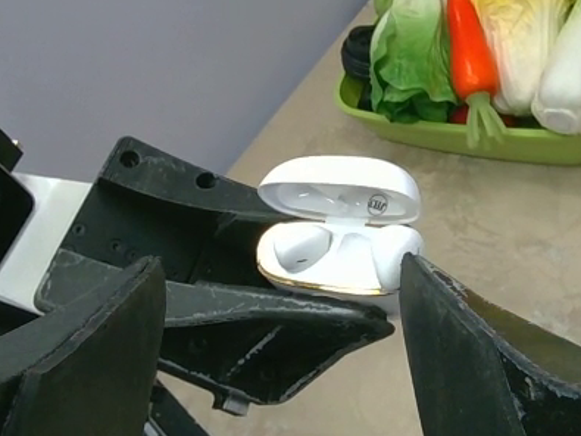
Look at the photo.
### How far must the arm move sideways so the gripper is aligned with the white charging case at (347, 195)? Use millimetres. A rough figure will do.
20 right

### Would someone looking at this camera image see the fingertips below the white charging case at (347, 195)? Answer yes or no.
Yes

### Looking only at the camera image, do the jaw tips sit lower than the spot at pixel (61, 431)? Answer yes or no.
No

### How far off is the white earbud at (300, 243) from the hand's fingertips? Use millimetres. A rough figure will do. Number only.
28

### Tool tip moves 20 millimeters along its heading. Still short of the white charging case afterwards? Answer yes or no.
Yes

